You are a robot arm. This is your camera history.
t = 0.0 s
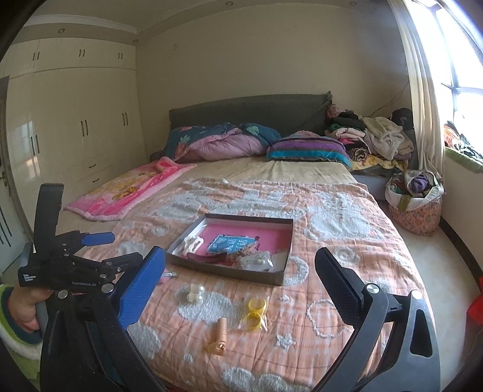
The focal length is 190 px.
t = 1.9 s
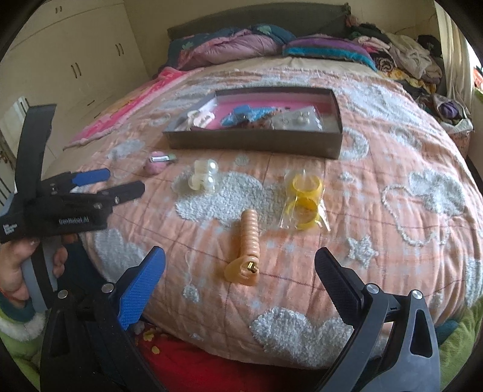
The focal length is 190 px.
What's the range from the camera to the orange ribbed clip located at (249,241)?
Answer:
0.17 metres
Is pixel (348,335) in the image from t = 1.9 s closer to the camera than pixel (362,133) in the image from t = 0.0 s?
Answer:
yes
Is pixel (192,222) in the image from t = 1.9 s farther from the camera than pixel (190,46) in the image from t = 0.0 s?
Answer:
no
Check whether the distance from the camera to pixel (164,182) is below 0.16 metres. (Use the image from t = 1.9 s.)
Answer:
no
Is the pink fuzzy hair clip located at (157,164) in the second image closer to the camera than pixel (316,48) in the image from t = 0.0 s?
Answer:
yes
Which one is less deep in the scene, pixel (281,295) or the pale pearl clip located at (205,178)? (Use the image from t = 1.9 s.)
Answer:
pixel (281,295)
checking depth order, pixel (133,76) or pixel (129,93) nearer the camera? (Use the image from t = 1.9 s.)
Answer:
pixel (129,93)
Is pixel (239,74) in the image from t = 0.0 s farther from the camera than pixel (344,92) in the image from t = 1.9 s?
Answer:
yes
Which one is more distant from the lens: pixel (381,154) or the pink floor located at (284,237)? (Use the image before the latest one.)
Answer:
pixel (381,154)
